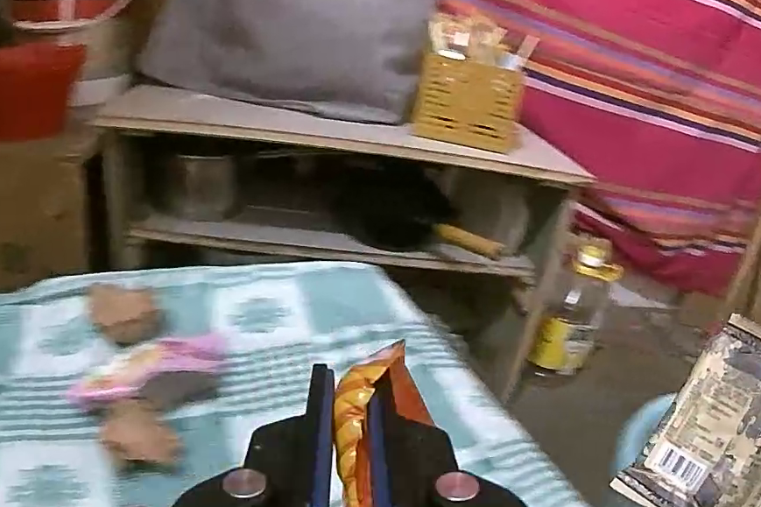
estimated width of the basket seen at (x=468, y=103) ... 158 millimeters
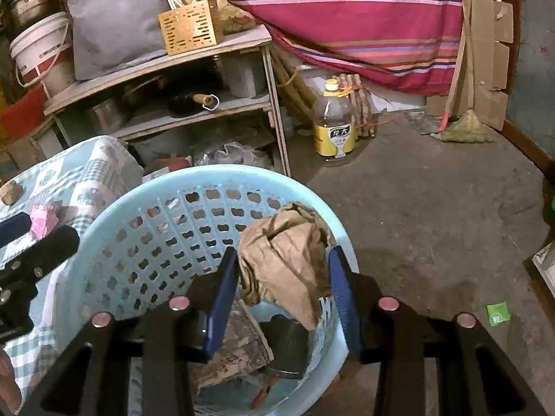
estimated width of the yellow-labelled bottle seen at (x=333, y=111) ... 164 millimeters
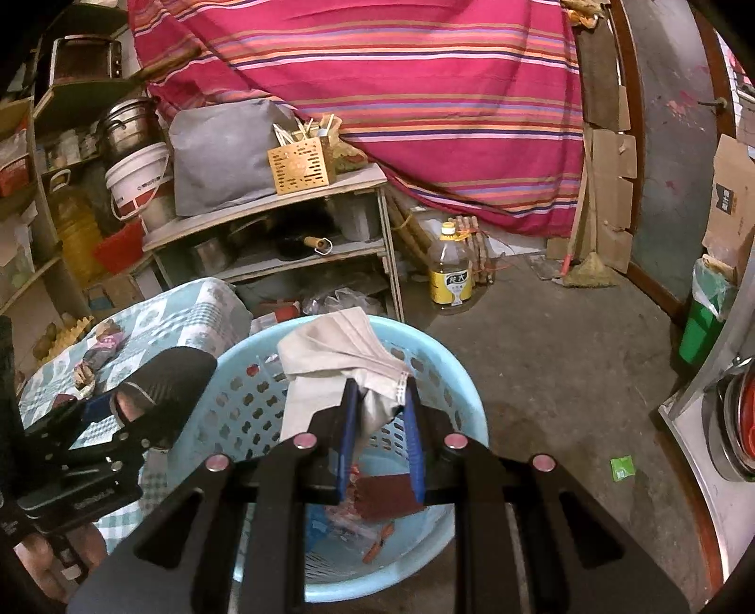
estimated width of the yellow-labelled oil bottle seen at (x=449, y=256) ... 146 millimeters
